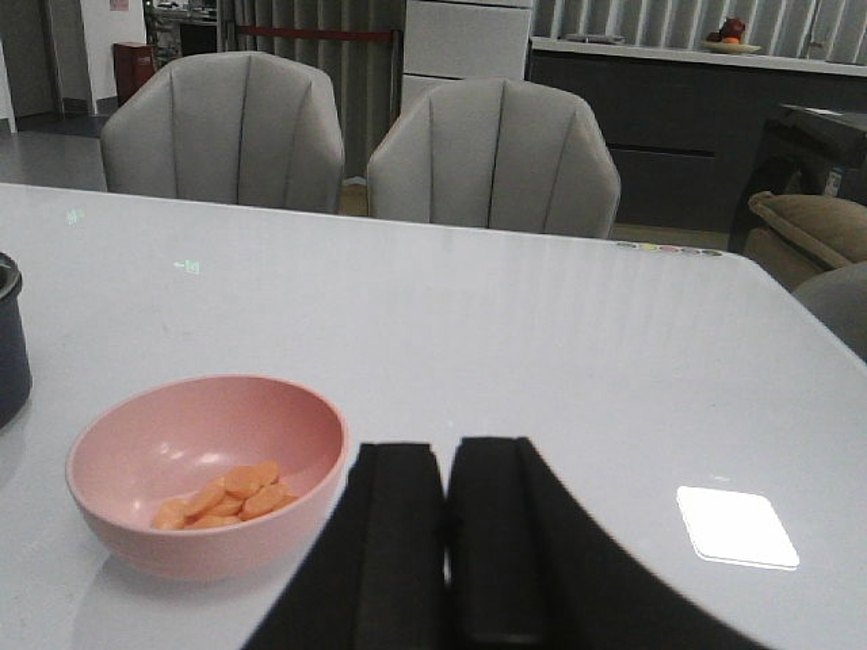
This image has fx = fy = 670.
### width of the bowl at (176, 436), in cm?
It's about 13.3 cm across.

### So how far away from us is the bowl at (176, 436) in this picture, in cm?
36.5 cm from the camera.

